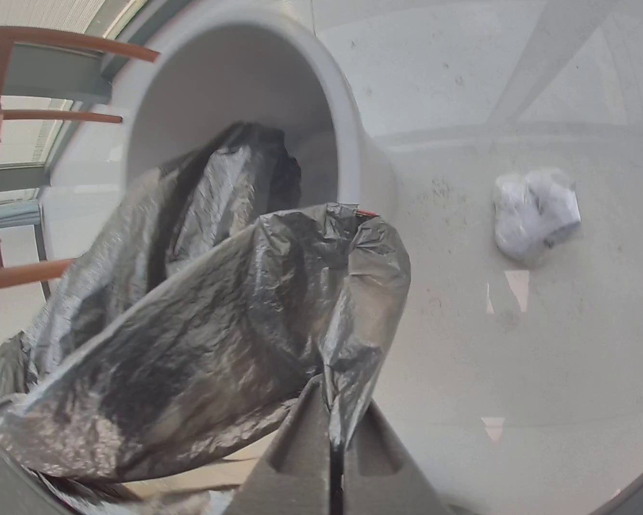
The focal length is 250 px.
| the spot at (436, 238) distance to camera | 30 cm |
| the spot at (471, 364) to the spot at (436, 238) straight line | 19 cm |
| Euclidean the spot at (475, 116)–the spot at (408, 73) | 11 cm |
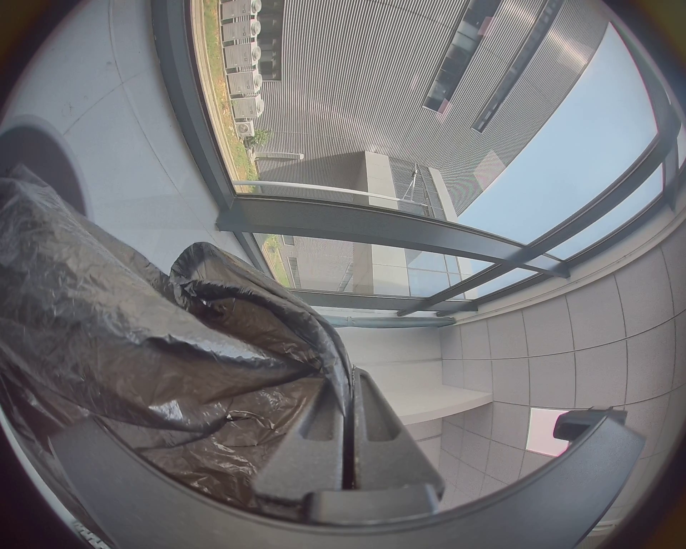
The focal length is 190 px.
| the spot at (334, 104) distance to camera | 47 cm |
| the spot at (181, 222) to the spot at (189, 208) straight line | 6 cm |
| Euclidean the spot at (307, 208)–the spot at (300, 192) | 9 cm |
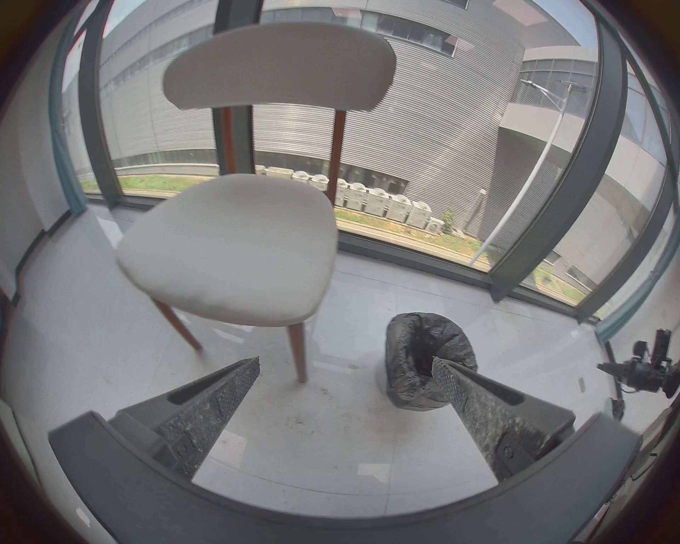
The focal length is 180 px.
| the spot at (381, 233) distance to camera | 92 cm |
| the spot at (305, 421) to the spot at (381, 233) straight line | 86 cm |
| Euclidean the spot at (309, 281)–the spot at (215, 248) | 14 cm |
